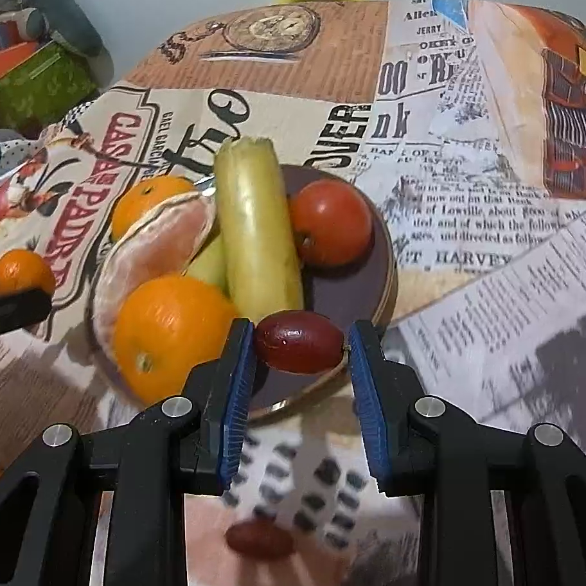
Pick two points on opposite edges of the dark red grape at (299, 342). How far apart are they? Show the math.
Actual span ≈ 2.0 cm
Edges: (299, 310), (299, 374)
Apparent span = 374 − 310 = 64 px
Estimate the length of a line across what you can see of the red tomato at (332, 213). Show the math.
Actual span ≈ 4.9 cm
Edges: (324, 178), (344, 266)
Apparent span = √((344 − 324)² + (266 − 178)²) = 90 px
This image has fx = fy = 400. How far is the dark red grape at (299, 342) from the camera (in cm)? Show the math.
Depth = focal length × actual span ÷ apparent span = 400 × 2.0 ÷ 64 = 12.5 cm
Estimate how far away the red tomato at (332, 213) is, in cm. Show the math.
Depth = focal length × actual span ÷ apparent span = 400 × 4.9 ÷ 90 = 21.8 cm
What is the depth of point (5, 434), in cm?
18.2
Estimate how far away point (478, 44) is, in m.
0.37
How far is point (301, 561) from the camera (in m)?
0.13
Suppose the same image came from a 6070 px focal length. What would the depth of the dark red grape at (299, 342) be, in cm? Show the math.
Depth = focal length × actual span ÷ apparent span = 6070 × 2.0 ÷ 64 = 189.7 cm
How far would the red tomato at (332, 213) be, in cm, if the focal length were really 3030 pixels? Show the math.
Depth = focal length × actual span ÷ apparent span = 3030 × 4.9 ÷ 90 = 165.0 cm
